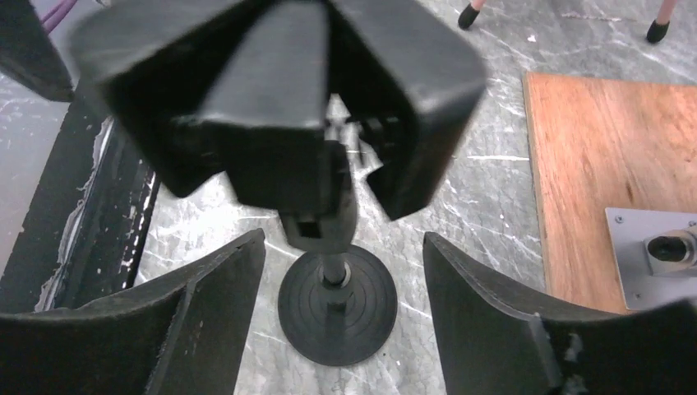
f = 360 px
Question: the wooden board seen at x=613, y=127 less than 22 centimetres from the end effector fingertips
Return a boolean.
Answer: false

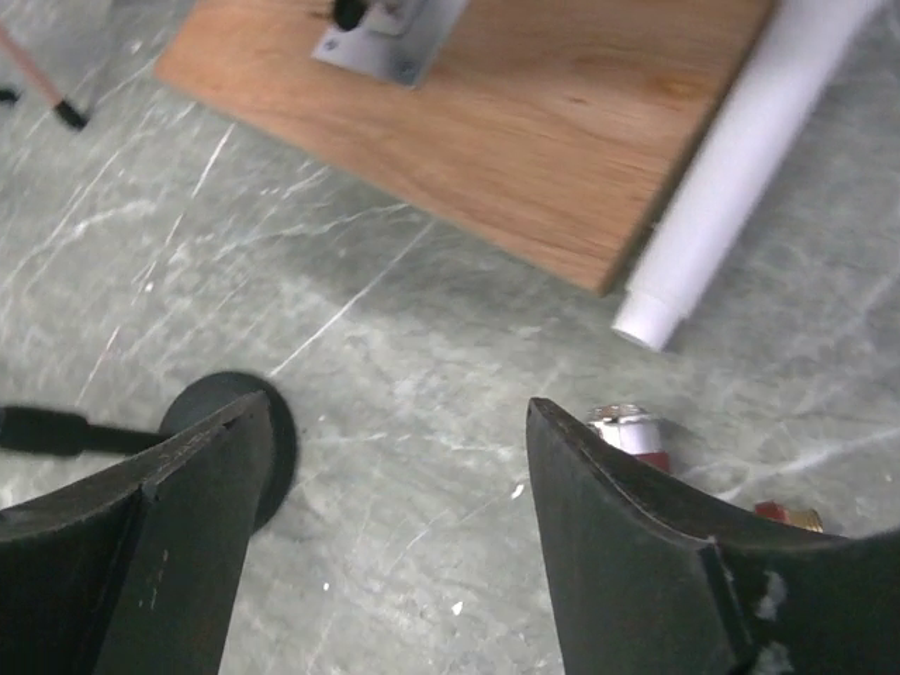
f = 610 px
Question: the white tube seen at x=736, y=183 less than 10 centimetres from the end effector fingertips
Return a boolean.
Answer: false

